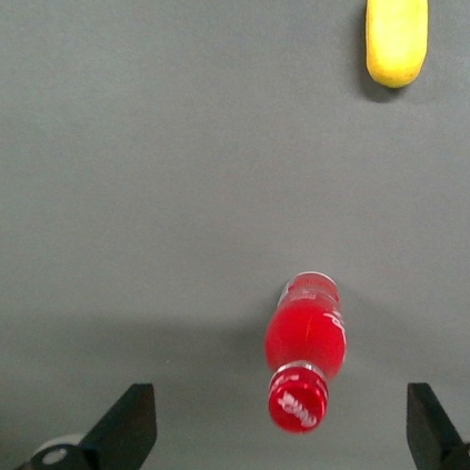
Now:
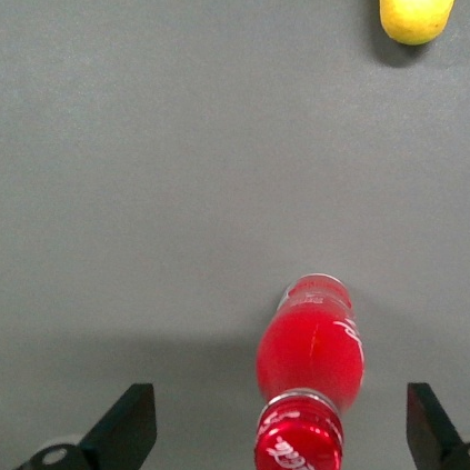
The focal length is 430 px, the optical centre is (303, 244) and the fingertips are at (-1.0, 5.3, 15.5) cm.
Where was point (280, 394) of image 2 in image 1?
[285, 364]
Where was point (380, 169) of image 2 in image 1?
[365, 186]
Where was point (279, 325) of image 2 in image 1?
[282, 315]
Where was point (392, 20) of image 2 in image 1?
[376, 70]
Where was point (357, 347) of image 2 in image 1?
[341, 333]
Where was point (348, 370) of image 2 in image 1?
[334, 350]
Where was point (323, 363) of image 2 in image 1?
[316, 344]
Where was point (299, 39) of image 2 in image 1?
[299, 77]
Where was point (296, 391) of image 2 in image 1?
[296, 362]
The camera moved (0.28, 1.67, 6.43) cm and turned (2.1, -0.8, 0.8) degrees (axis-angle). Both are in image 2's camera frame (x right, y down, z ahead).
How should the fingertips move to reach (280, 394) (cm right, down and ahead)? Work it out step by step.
Same point in image 1: (285, 364)
Lens distortion: small
Corrected for the turn = (285, 364) rotated by (-2.1, 0.8, -0.8) degrees = (293, 381)
Parallax in x = 293 − 280 = 13 px
Pixels from centre = 293 − 303 = -10 px
Depth = (focal length × move right − pixels from centre × move ahead) ÷ parallax = (430 × 0.28 − (-10) × 6.43) ÷ 13 = (120.4 − (-64.3)) ÷ 13 = 184.7 ÷ 13 = 14.2 cm
Right of the camera = (x − centre x) × depth ÷ focal length = (280 − 303) × 14.2 ÷ 430 = -0.8 cm
Down from the camera = (y − centre y) × depth ÷ focal length = (394 − 244) × 14.2 ÷ 430 = 5.0 cm
Offset = (right, down, depth) − fingertips = (-0.8, 5.0, 14.2) − (-1.0, 5.3, 15.5) = (0.2, -0.3, -1.3) cm
Between the fingers? yes
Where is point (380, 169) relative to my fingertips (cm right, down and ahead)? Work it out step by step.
Same point in image 1: (365, 186)
Lens distortion: small
Corrected for the turn = (365, 186) rotated by (-2.1, 0.8, -0.8) degrees = (370, 201)
Parallax in y = 201 − 169 = 32 px
Pixels from centre = 201 − 244 = -43 px
Depth = (focal length × move down − pixels from centre × move ahead) ÷ parallax = (430 × 1.67 − (-43) × 6.43) ÷ 32 = (718.1 − (-276.49)) ÷ 32 = 994.59 ÷ 32 = 31.1 cm
Right of the camera = (x − centre x) × depth ÷ focal length = (380 − 303) × 31.1 ÷ 430 = 5.6 cm
Down from the camera = (y − centre y) × depth ÷ focal length = (169 − 244) × 31.1 ÷ 430 = -5.4 cm
Offset = (right, down, depth) − fingertips = (5.6, -5.4, 31.1) − (-1.0, 5.3, 15.5) = (6.6, -10.7, 15.6) cm
Between the fingers? no
